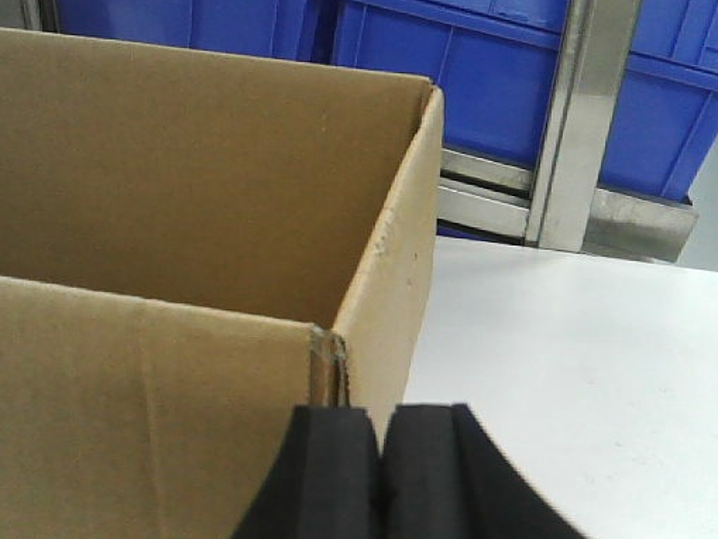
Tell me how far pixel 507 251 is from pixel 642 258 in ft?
0.62

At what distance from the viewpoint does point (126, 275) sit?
50.5 cm

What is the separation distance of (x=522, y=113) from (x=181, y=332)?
0.67 meters

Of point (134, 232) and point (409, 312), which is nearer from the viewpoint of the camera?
point (409, 312)

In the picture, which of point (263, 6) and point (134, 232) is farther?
point (263, 6)

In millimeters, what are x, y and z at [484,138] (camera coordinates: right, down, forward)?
(146, -152, 807)

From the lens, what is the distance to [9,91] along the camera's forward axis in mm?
447

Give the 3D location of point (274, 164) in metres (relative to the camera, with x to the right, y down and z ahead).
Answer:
(-0.053, -0.066, 0.435)

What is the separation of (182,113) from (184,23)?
1.352ft

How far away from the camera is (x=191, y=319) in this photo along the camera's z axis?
0.18 m

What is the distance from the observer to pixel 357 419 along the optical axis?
0.330 ft

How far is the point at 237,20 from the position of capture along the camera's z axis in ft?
2.54

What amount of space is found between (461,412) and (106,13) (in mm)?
833

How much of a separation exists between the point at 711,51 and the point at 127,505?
74.2 centimetres

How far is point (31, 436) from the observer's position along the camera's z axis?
216mm

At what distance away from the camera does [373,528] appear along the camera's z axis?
8.1 centimetres

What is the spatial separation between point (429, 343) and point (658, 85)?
15.69 inches

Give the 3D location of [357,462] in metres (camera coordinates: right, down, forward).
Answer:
(0.000, 0.025, 0.092)

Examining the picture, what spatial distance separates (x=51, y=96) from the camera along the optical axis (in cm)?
44.4

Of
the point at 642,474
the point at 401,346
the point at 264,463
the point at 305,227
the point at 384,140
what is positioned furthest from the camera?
the point at 642,474

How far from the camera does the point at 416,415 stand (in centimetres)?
10.2

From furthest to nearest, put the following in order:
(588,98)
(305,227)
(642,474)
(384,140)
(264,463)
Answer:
(588,98) > (642,474) > (305,227) > (384,140) > (264,463)

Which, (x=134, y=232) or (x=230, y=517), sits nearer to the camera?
(x=230, y=517)
